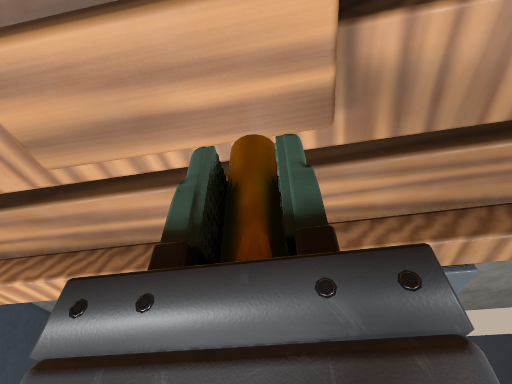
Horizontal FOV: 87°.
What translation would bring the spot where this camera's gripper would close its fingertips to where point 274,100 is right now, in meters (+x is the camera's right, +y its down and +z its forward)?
(0.017, -0.067, 0.095)

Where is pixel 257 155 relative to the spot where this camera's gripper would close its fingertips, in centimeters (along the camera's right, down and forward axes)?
(0.3, -0.7, -0.4)

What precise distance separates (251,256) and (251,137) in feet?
0.225

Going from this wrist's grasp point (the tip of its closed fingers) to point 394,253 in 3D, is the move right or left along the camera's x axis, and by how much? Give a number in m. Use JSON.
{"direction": "right", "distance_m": 0.034}

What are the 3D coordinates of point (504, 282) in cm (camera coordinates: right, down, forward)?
(243.3, 88.6, 264.5)

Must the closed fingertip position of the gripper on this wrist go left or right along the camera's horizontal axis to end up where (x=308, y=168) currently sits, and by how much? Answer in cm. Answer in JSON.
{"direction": "right", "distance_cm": 2.1}

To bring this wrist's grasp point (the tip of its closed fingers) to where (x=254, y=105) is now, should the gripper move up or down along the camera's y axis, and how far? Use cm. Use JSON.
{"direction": "up", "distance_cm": 6.4}

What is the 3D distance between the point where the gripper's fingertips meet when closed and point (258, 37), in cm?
11.7

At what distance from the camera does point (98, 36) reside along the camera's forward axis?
0.190m

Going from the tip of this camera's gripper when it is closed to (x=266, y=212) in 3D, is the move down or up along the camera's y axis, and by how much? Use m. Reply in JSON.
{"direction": "down", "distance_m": 0.018}

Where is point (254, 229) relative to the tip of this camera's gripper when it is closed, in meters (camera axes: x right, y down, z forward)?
(0.001, 0.023, -0.034)

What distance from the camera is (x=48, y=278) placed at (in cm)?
46.7

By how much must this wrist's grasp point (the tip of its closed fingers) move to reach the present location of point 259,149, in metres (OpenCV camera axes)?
(0.004, -0.011, 0.000)

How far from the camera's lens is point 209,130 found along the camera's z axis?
0.247 metres

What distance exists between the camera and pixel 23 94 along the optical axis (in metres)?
0.221

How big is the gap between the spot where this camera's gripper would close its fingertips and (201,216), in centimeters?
4.7

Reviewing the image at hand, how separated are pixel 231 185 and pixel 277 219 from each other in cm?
2.8

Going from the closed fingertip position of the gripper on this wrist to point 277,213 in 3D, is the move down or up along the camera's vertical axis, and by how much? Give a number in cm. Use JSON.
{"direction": "down", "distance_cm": 1.8}

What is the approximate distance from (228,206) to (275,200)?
0.065 feet

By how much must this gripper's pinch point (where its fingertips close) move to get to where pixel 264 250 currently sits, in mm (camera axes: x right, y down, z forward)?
(5, 30, -39)
